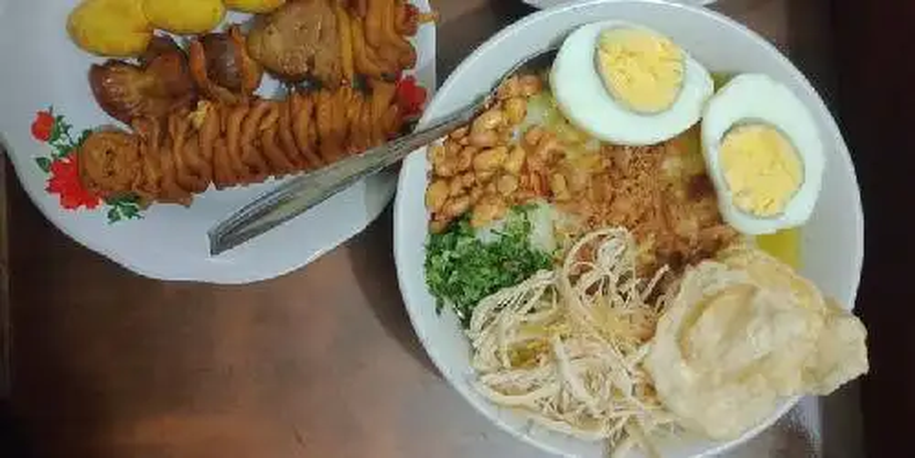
**What does the shredded chicken at 575,343 measure across? Round it. Spell it out.**
Seven centimetres

**I need the width of the boiled egg half at 628,83. Round it. Spell it out.**
Four centimetres

**The egg white at 602,105 — how wide is it in reality? Round it. Spell it out.**
Four centimetres

**Straight-line distance, the egg white at 602,105 to the metal spoon at 346,173? Round it. Spell it out.**
Nine centimetres

